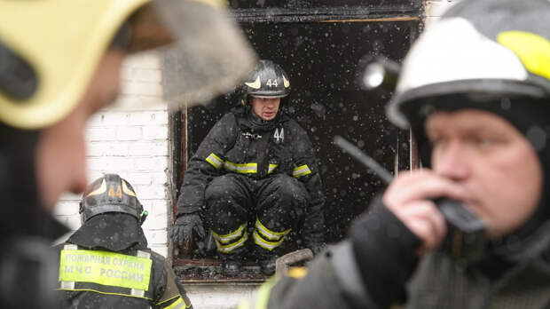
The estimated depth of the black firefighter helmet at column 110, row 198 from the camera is 13.9 feet.
